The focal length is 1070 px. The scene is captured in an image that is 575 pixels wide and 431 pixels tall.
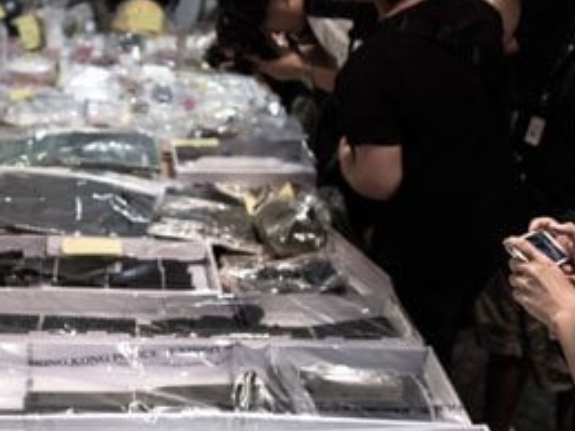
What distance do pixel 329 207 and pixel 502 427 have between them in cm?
72

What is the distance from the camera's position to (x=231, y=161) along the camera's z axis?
301cm

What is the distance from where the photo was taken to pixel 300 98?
3717mm

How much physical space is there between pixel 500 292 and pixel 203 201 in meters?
0.77

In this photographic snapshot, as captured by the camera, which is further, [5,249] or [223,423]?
[5,249]

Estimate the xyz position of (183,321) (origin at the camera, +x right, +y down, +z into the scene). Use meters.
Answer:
(-0.21, 0.21, 2.11)

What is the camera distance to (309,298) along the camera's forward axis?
227cm

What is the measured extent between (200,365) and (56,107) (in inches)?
64.8

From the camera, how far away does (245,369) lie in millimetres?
1971

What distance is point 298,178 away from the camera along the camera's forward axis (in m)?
2.96

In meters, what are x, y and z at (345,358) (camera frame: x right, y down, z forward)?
(0.10, 0.27, 2.02)

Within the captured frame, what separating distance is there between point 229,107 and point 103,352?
5.56ft

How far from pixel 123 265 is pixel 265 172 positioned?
77 cm

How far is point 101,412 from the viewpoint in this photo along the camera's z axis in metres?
1.76

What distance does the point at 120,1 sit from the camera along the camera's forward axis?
528 centimetres

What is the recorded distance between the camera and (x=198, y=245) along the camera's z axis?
243cm

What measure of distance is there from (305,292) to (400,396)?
0.44 metres

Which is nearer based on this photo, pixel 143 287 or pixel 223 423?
pixel 223 423

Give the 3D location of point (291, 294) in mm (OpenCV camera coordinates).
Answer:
(6, 167, 2292)

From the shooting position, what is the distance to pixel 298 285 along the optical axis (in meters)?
2.34
